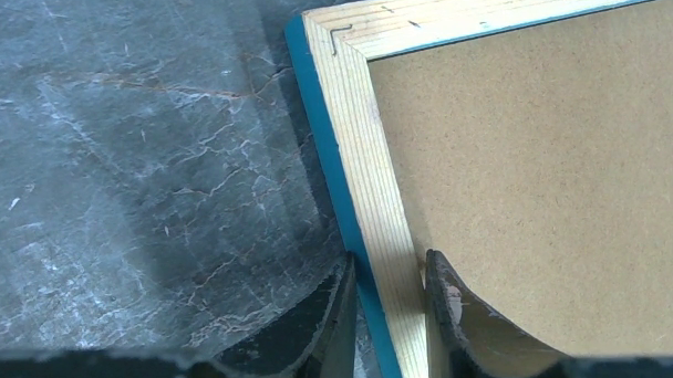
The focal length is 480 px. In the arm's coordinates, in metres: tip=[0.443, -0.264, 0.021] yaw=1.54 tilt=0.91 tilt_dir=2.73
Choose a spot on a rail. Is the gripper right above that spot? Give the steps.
Rail: pixel (363, 147)
Spot straight below the gripper: (391, 263)
Offset right in the picture ≈ -0.012 m
Offset up in the picture ≈ 0.036 m
Picture right, in the arm's axes = (cos(yaw), sin(yaw)) = (cos(1.54), sin(1.54)) = (0.031, 1.000)
Picture up, in the arm's axes = (-sin(yaw), cos(yaw)) = (-1.000, 0.031)
Move = offset right × picture right + offset up × picture up = -0.012 × (0.031, 1.000) + 0.036 × (-1.000, 0.031) = (-0.036, -0.011) m
New position = tip + move = (0.443, -0.264) + (-0.036, -0.011) = (0.407, -0.275) m
Distance to move = √((-0.036)² + (-0.011)²) = 0.038 m
Lined up (within 0.02 m)? 0.038 ≥ 0.02, so no
